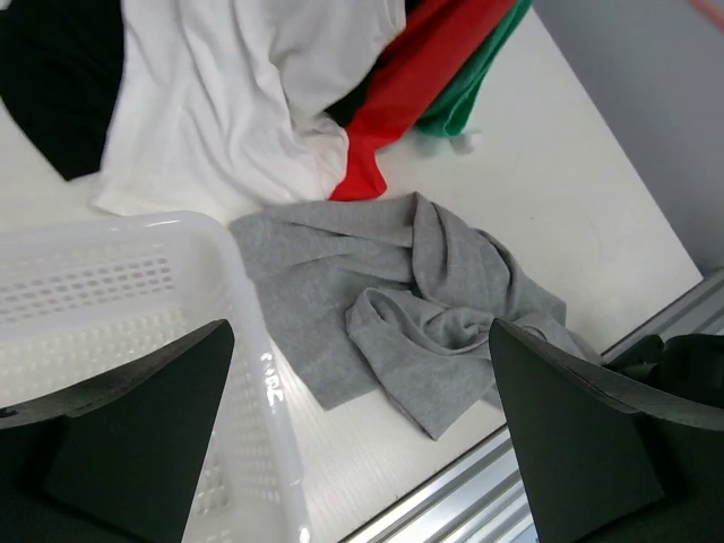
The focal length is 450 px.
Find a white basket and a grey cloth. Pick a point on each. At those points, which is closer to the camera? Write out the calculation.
White basket: at (98, 293), depth ≈ 34.9 cm
Grey cloth: at (382, 294), depth ≈ 41.4 cm
Comparison: 34.9 < 41.4
Closer: white basket
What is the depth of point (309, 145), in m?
0.463
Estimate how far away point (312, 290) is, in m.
0.429
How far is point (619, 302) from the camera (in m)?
0.561
